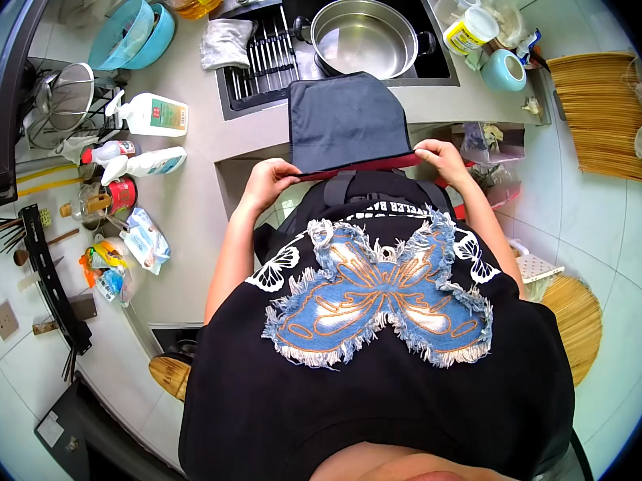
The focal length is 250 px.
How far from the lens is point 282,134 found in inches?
22.77

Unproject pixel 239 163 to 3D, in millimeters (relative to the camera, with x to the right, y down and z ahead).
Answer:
(-287, -273, 811)

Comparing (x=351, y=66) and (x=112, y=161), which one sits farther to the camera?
(x=351, y=66)

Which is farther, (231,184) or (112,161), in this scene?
(231,184)

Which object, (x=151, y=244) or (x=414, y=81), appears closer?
(x=414, y=81)

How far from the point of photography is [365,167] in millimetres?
490

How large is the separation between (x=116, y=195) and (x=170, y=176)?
186 millimetres

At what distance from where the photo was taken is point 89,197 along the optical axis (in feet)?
1.607

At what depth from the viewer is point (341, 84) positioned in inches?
21.18

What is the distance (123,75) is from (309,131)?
681 mm

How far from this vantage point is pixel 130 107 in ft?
1.154

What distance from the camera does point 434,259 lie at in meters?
0.188

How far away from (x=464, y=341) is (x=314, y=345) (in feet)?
0.367

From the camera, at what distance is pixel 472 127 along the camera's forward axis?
0.620m

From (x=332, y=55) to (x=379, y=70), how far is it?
0.582ft

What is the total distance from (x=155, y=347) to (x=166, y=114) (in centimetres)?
95.1

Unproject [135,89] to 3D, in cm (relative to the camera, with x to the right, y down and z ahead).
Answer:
(-60.7, -50.6, 52.5)

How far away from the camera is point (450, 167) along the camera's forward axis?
0.410 metres

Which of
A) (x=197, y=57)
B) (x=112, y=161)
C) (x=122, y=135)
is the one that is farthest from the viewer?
(x=122, y=135)

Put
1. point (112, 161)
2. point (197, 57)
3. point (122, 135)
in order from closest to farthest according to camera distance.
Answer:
1. point (112, 161)
2. point (197, 57)
3. point (122, 135)

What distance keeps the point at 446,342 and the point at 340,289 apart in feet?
0.311

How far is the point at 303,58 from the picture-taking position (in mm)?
813

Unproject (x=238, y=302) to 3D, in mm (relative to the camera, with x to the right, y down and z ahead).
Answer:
(-76, 58, 215)
